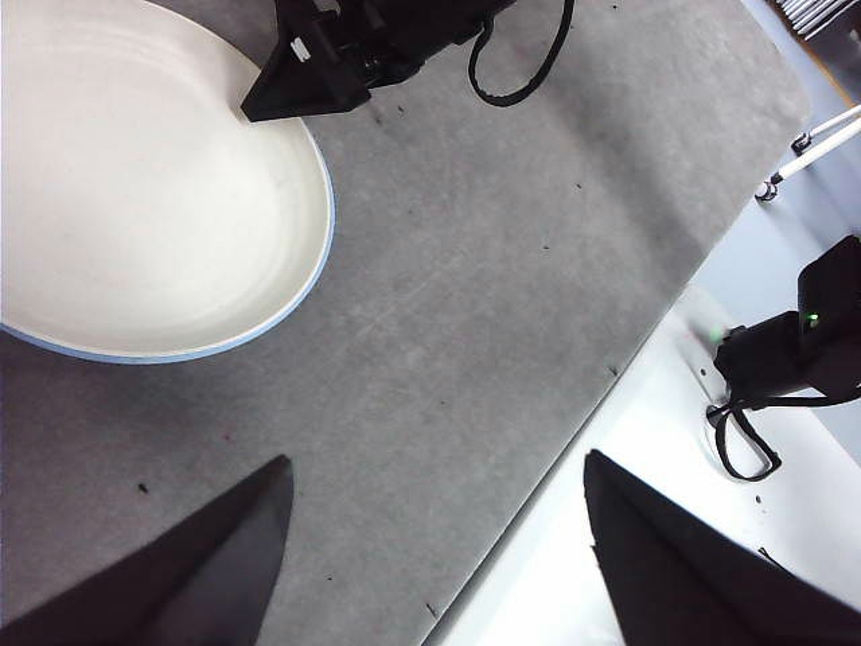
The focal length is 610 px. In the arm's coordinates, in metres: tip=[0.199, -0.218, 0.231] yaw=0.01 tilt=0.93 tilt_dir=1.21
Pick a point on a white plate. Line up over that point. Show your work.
White plate: pixel (136, 202)
Spot straight below the gripper: (252, 573)
Gap right in the picture ≈ -0.085 m
Gap up in the picture ≈ 0.165 m
Picture right, in the arm's axes = (cos(yaw), sin(yaw)) = (cos(0.01), sin(0.01)) = (1.000, 0.010)
Picture up, in the arm's axes = (-sin(yaw), cos(yaw)) = (-0.010, 1.000)
Move = gap right * picture right + gap up * picture up = -0.085 * (1.000, 0.010) + 0.165 * (-0.010, 1.000) = (-0.087, 0.164) m
Goal = tip + move = (0.199, -0.218) + (-0.087, 0.164) = (0.112, -0.054) m
Distance to move = sqrt((-0.087)^2 + 0.164^2) = 0.186 m
Lined up before moving (within 0.02 m)? 0.186 >= 0.02, so no
